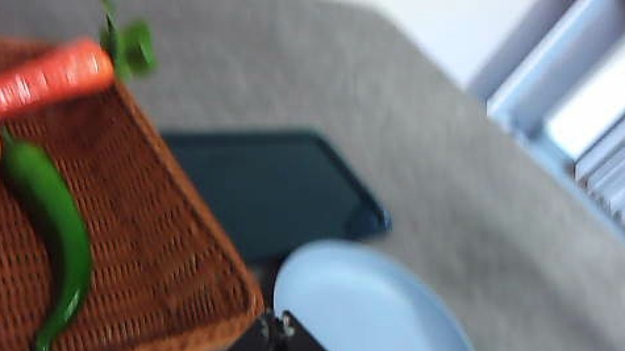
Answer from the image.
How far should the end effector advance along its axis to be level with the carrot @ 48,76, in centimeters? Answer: Estimated 33.5 cm.
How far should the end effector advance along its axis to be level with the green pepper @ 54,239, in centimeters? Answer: Estimated 24.1 cm.
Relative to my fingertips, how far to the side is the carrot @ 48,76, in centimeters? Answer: Close to 16.9 cm left.
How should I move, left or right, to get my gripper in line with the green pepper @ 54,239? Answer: The answer is left.
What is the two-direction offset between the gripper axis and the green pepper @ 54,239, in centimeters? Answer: It's 14.4 cm left and 8.1 cm down in the gripper's frame.
